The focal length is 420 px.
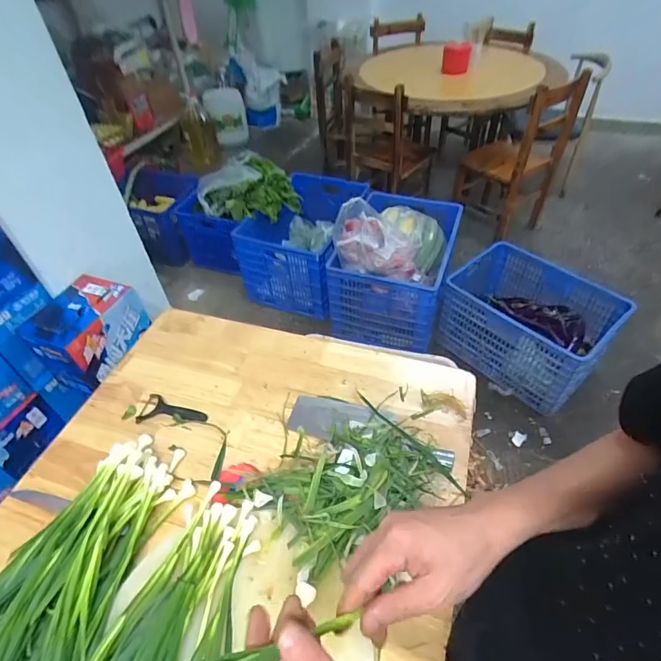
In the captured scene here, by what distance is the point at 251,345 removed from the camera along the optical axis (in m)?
0.96

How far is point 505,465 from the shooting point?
1512mm

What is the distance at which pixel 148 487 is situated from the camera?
698 mm

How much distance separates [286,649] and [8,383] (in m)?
1.46

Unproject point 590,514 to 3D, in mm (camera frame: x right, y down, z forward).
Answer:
(225, 159, 361)

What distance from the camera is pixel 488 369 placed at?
1771mm

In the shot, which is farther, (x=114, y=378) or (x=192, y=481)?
(x=114, y=378)

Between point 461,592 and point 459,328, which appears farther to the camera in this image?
point 459,328

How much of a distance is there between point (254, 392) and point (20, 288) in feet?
3.12

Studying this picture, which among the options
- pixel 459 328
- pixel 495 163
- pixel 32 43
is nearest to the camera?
pixel 32 43

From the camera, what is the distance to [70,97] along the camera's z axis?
1.39 metres

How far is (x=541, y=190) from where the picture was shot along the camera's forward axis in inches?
93.61

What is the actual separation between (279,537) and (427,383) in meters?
0.42

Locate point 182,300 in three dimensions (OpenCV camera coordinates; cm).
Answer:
(-92.5, -18.7, 260.2)

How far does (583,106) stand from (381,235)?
156.1 cm

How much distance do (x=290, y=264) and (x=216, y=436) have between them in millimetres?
1191

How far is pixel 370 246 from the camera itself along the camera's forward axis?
165.7cm

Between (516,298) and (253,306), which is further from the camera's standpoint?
(253,306)

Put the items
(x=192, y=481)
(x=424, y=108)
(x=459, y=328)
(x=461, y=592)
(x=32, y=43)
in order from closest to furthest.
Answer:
(x=461, y=592) < (x=192, y=481) < (x=32, y=43) < (x=459, y=328) < (x=424, y=108)

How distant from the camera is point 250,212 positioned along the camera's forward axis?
2.05 m

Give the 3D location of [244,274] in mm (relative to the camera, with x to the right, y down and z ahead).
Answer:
(-428, -277, 2070)

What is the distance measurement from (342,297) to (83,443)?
3.874ft

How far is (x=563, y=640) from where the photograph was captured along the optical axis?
1.020ft
